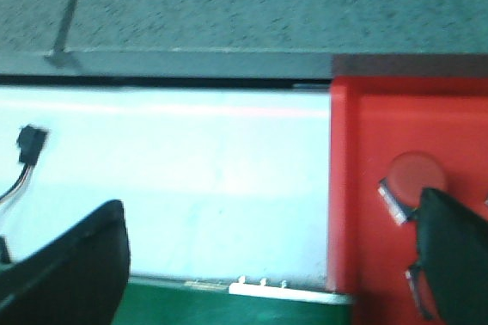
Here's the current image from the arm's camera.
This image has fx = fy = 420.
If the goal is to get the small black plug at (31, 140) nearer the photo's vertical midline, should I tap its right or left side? left
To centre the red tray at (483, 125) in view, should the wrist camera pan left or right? right
